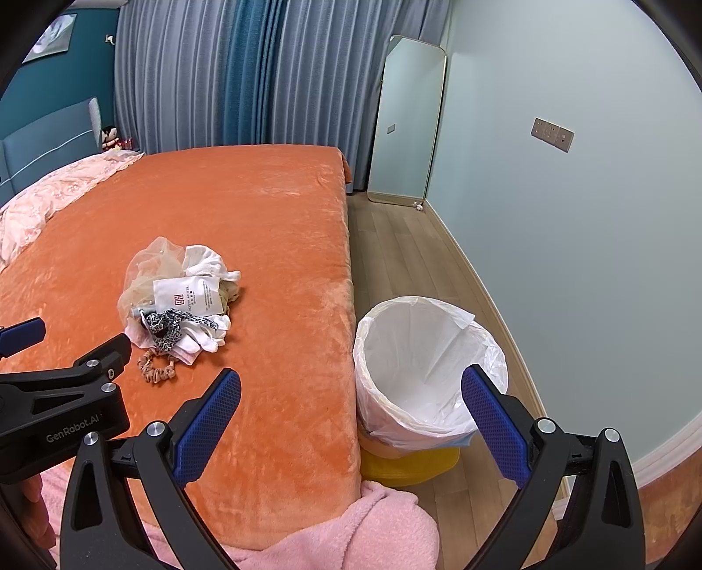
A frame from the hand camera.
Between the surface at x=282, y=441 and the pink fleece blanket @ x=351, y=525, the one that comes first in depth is the pink fleece blanket @ x=351, y=525.
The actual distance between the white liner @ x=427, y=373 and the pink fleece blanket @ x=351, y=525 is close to 39.7 cm.
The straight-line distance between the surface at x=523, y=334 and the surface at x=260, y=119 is 217.0 cm.
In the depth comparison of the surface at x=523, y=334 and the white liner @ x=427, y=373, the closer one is the white liner @ x=427, y=373.
